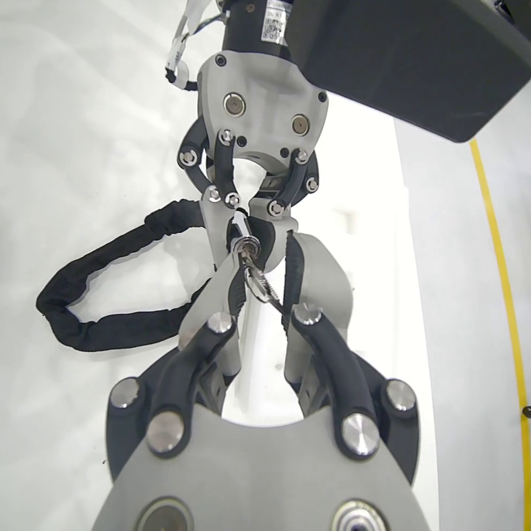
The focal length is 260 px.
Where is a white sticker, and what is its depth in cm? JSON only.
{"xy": [274, 30], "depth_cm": 12.5}
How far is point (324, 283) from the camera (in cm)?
9.2
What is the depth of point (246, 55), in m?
0.128
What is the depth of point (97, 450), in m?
0.246
